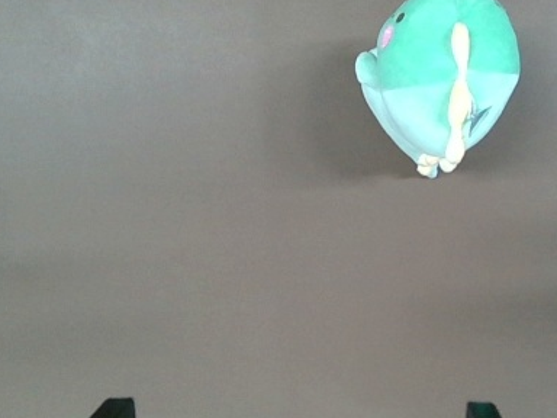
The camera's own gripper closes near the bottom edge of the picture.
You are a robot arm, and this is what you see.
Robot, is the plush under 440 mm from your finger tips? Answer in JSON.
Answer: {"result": true}
